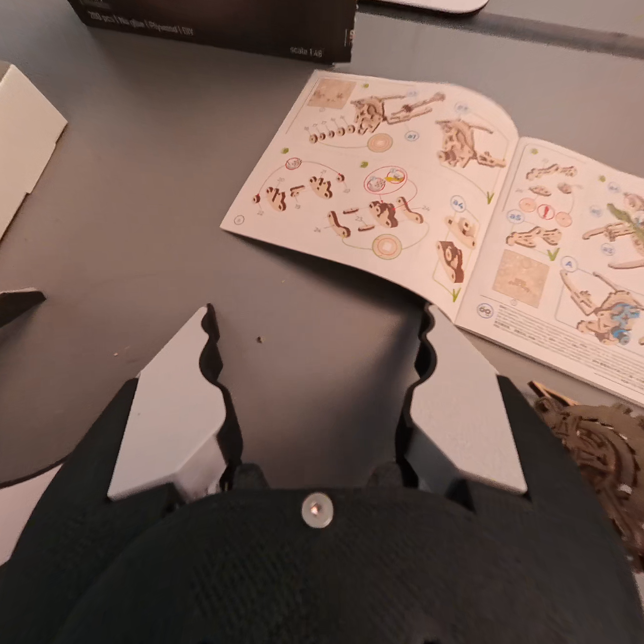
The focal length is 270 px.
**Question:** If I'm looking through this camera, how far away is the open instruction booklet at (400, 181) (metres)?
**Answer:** 0.152 metres

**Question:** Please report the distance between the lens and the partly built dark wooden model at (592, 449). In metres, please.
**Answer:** 0.092 metres

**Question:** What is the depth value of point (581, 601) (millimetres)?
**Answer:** 43 millimetres

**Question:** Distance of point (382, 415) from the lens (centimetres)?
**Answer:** 13.7 centimetres

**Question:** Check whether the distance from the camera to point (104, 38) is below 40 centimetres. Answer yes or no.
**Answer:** yes

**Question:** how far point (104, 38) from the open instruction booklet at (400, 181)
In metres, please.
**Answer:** 0.246 metres

